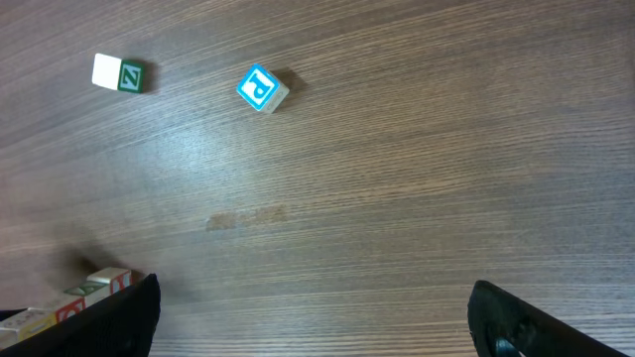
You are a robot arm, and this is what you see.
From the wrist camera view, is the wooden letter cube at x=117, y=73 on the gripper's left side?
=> yes
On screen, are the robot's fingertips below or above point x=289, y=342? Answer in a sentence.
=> In the camera image, the robot's fingertips are above point x=289, y=342.
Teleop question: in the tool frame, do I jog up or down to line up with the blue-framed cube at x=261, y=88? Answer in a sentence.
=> To aim directly at the blue-framed cube at x=261, y=88, the end effector must shift, in its own frame, up.
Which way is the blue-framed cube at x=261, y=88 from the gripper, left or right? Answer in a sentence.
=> With the gripper as reference, the blue-framed cube at x=261, y=88 sits to the left.
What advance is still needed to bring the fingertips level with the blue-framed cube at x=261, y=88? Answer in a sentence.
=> Measured along the approach axis, the fingertips are short of the blue-framed cube at x=261, y=88 by 0.208 metres.
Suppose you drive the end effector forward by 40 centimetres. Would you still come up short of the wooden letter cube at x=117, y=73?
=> no
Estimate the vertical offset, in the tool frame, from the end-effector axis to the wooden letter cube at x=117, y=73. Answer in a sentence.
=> The up/down move of the end effector in its own frame that lines it up with the wooden letter cube at x=117, y=73 is 0.035 metres up.
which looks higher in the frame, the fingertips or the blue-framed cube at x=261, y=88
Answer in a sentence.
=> The blue-framed cube at x=261, y=88 is higher in the frame.
